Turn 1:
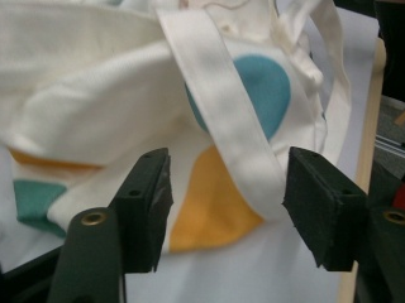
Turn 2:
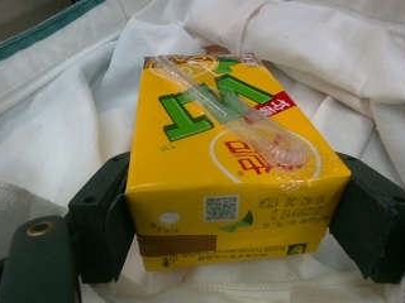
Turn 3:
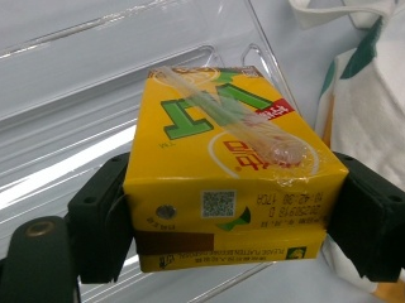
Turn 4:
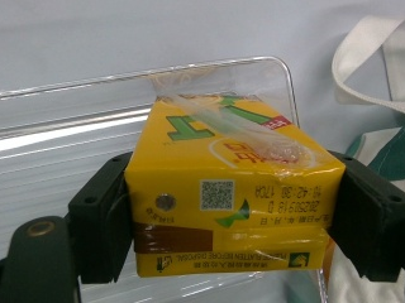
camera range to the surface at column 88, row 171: 19.1 cm.
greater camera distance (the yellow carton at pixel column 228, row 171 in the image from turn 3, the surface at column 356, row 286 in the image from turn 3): The surface at column 356, row 286 in the image from turn 3.
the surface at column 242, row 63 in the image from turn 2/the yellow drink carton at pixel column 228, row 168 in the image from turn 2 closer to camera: The yellow drink carton at pixel column 228, row 168 in the image from turn 2.
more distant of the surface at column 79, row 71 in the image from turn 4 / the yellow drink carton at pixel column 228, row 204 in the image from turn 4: The surface at column 79, row 71 in the image from turn 4.
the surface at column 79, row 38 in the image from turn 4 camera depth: 18.7 cm.
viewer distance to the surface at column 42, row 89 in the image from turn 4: 18.4 cm.
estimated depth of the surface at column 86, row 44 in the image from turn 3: 21.7 cm.
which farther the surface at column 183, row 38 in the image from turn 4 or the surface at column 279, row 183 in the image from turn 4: The surface at column 183, row 38 in the image from turn 4.
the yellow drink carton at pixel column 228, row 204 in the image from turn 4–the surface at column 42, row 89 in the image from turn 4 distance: 16.6 cm.
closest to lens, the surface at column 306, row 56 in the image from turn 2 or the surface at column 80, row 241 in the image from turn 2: The surface at column 80, row 241 in the image from turn 2.
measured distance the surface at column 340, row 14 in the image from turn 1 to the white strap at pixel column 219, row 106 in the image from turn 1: 45.3 cm.
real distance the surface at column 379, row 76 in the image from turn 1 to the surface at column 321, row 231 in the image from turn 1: 35.8 cm.
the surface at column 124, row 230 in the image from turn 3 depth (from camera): 7.6 cm.
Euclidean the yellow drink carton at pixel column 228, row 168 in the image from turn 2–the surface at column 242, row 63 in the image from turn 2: 8.0 cm.
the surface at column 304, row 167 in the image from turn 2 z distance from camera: 7.7 cm.
